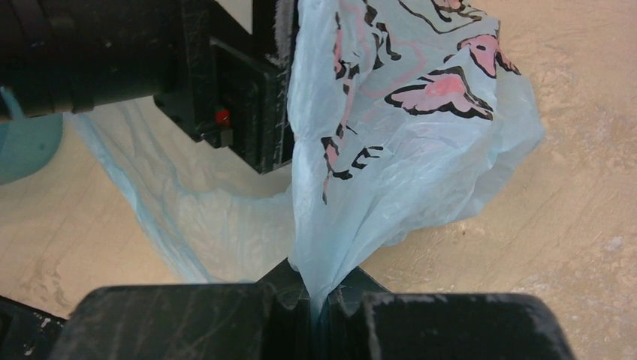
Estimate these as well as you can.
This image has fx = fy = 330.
### If you measured from the camera, how much farther would the point at (49,288) be than the point at (418,238)? Use cm. Digits only.
4.7

### Tell me how far into the scene the point at (211,193) sits, measured from the camera. Use cm. Digits only.
30.7

### Estimate depth: the point at (90,268). Use cm. Digits only.
33.7

